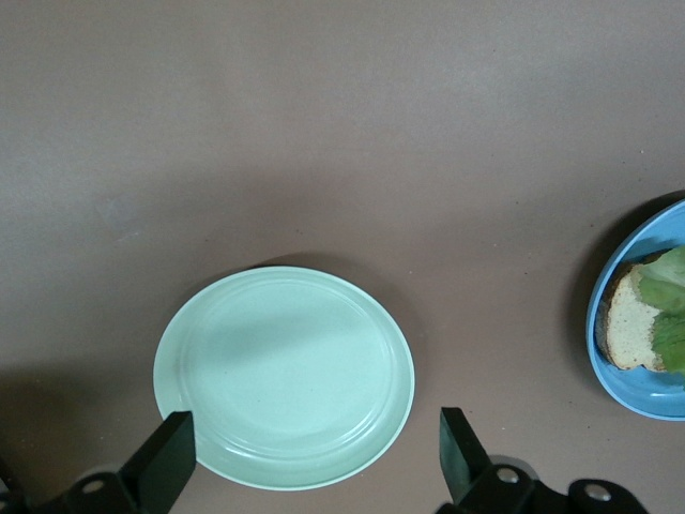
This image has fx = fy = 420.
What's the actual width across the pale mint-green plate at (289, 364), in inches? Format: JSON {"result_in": 7.8}
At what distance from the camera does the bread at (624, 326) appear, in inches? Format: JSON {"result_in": 12.8}
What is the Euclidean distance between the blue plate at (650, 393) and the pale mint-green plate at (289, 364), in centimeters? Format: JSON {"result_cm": 31.1}
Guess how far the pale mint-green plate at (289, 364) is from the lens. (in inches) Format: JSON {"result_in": 13.2}
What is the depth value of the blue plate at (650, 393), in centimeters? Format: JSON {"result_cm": 35.5}
